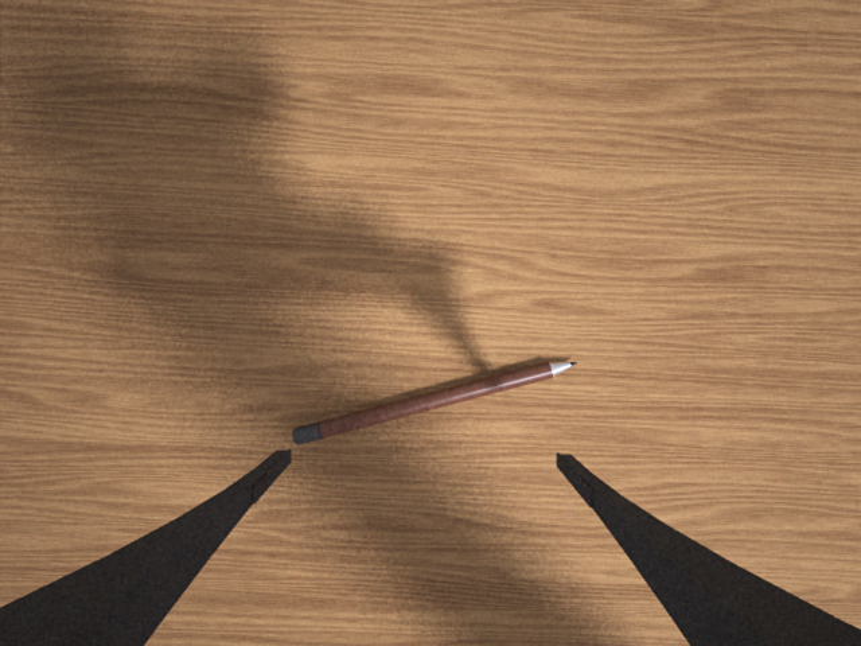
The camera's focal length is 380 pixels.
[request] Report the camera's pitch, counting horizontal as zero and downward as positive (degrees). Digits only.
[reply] 85
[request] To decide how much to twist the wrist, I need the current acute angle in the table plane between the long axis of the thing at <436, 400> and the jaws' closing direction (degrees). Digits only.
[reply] 16
